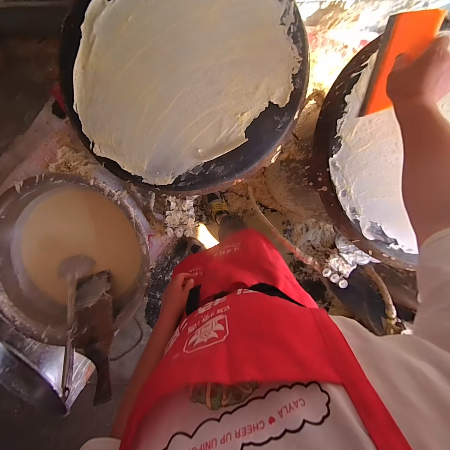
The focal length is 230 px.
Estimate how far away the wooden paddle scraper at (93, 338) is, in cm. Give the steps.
Edges: (101, 271), (95, 405)
Real size ~ 37.1 cm
Size in pixels = sqrt((101 - 95)**2 + (405 - 271)**2) = 134 px
Depth = focal length * real size / size in pixels = 230 * 37.1 / 134 = 63.7 cm
